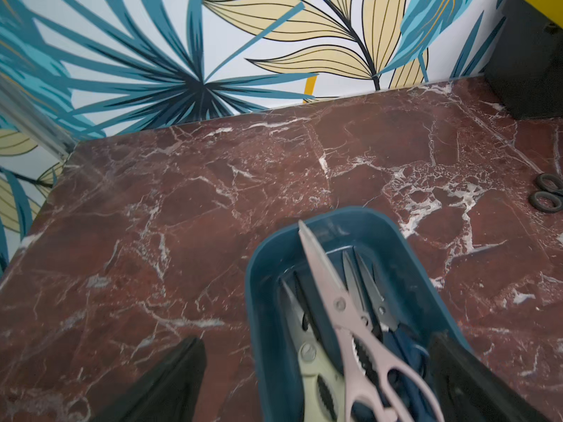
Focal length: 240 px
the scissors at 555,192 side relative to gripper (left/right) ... right
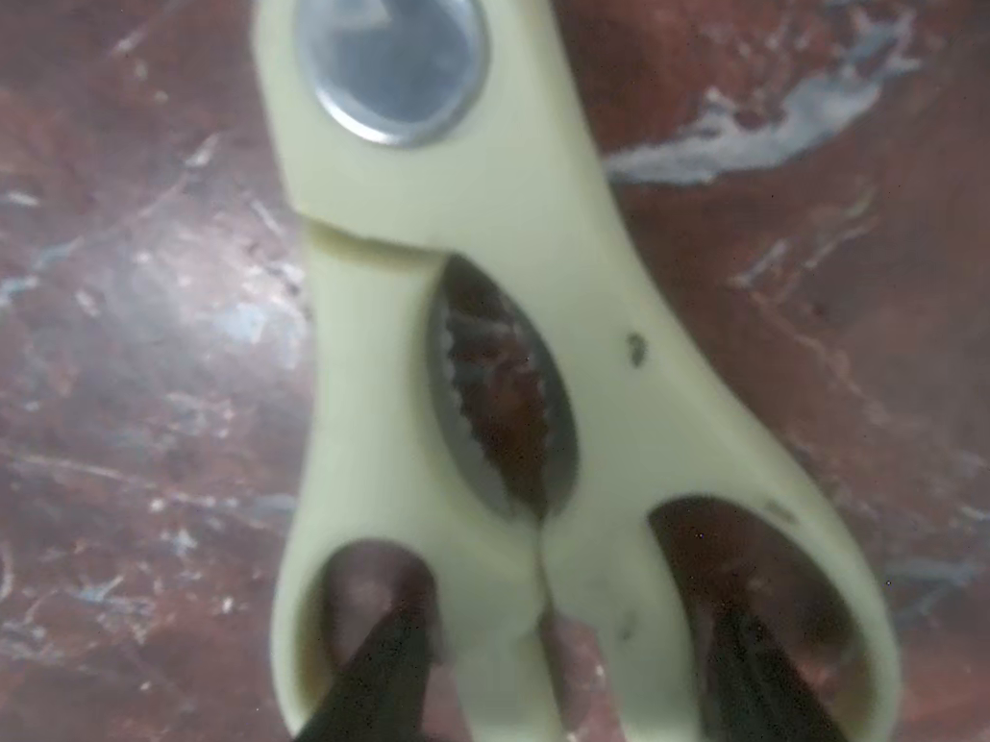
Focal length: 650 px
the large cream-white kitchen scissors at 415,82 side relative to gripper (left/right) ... left
